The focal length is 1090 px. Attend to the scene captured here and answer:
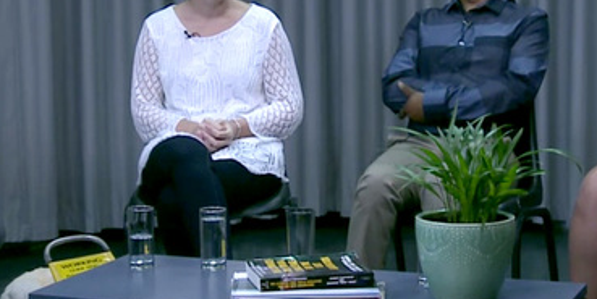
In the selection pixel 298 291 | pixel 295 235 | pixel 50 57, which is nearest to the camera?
pixel 298 291

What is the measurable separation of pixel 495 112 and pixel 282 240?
1.54 meters

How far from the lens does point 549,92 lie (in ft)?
14.4

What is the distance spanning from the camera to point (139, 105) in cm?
305

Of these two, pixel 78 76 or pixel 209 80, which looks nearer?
pixel 209 80

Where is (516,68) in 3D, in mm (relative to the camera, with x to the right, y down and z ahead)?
(606, -225, 3038)

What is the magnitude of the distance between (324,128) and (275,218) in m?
0.46

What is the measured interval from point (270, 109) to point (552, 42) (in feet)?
5.79

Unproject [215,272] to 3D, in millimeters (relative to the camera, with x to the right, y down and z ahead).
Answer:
(-162, 241, 2132)

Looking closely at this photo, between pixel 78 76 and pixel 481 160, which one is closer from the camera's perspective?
pixel 481 160

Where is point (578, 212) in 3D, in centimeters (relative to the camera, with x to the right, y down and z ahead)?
(63, 14, 246)

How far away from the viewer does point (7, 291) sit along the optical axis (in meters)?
2.75

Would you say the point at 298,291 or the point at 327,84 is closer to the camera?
the point at 298,291

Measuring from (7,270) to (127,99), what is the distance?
898 millimetres

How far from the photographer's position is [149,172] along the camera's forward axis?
2.87 m

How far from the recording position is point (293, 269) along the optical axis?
189 centimetres

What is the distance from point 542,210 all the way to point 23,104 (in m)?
2.20

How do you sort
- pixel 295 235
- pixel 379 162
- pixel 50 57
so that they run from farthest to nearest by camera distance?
1. pixel 50 57
2. pixel 379 162
3. pixel 295 235

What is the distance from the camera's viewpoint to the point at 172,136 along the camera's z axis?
9.38 feet

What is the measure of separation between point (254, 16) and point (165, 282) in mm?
1185

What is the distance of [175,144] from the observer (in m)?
2.81

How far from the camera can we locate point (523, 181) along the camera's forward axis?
3058 millimetres

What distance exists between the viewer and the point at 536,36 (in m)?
3.09
